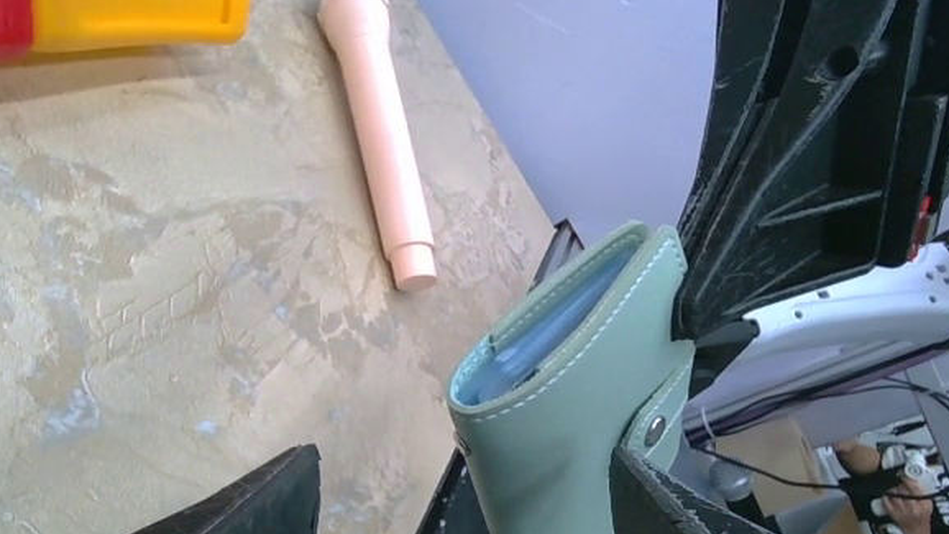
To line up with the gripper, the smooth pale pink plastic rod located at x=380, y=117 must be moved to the right in this image.
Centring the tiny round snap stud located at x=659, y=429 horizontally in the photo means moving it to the left.
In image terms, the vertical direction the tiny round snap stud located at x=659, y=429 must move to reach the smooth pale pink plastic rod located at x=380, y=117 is up.
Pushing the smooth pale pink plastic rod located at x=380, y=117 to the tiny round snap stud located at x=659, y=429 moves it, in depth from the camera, closer
